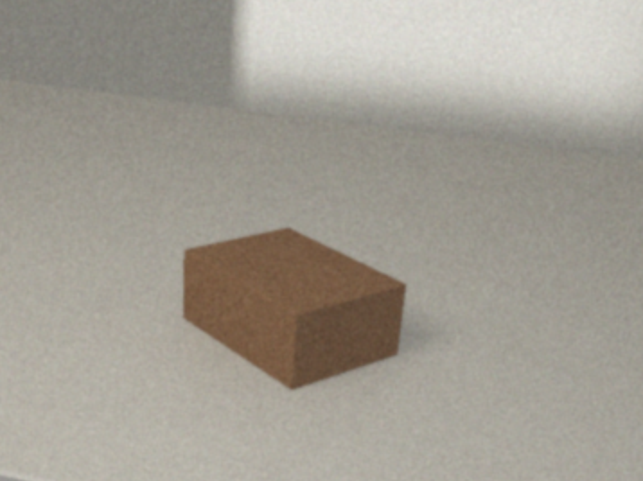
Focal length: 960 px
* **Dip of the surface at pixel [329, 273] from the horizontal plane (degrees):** 0
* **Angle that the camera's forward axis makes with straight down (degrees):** 70
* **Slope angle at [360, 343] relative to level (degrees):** 90
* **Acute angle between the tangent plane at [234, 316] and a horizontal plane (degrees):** 90
